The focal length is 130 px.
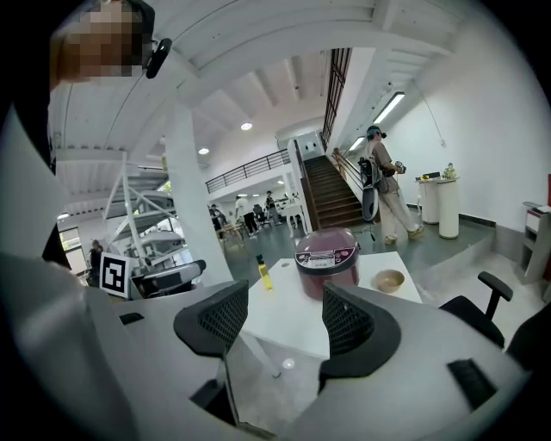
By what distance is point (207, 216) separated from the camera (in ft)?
4.098

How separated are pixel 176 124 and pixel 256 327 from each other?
1.825 meters

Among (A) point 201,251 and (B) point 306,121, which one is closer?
(A) point 201,251

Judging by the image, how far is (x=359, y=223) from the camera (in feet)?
8.748

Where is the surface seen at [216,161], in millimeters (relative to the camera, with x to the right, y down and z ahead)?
(-4132, -3683, 7289)

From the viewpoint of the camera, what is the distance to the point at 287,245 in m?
2.882

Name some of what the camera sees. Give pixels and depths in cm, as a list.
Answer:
- rice cooker [328, 260]: 39.2 cm

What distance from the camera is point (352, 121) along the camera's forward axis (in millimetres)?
2395

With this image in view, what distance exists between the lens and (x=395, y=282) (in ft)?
1.286

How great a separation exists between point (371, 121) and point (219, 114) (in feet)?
21.336

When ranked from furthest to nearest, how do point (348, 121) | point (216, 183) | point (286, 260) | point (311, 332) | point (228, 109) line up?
point (216, 183), point (228, 109), point (348, 121), point (286, 260), point (311, 332)

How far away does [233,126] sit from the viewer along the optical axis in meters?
6.343

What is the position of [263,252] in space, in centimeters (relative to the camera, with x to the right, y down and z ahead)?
(-40.1, 73.1, 280.7)

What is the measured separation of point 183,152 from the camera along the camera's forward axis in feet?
3.482

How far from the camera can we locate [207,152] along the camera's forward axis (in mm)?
7106

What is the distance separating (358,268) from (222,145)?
8.974 meters

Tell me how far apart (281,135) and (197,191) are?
746.6 centimetres
